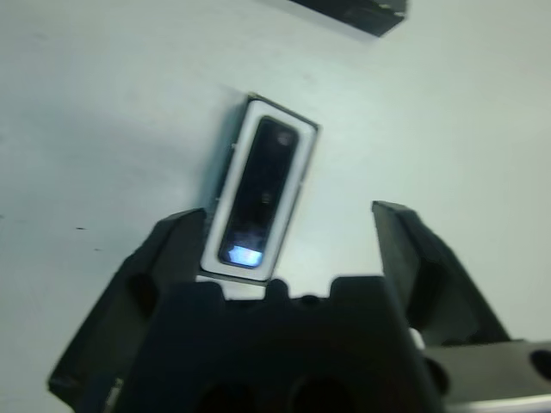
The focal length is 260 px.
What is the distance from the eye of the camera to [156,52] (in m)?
0.140

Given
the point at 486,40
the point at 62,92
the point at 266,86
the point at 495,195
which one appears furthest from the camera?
the point at 495,195

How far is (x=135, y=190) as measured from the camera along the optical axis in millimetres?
145

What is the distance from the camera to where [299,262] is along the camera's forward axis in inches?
7.53

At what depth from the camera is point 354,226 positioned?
0.206 m

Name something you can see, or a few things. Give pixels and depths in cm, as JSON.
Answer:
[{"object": "box", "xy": [225, 252], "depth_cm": 14.8}]

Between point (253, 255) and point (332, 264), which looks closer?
point (253, 255)

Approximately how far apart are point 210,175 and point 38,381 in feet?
0.499

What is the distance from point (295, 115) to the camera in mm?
153

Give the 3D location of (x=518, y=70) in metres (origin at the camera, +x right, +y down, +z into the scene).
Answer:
(0.242, -0.155, 0.254)

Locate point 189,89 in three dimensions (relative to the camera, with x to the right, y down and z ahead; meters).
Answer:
(-0.055, -0.077, 0.149)

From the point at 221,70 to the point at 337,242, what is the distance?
0.143 m

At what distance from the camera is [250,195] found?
14.9cm

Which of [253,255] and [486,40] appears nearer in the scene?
[253,255]

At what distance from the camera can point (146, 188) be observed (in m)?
0.147

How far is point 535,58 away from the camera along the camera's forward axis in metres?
0.263

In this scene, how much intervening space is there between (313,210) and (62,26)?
0.176m

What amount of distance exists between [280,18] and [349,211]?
0.139m
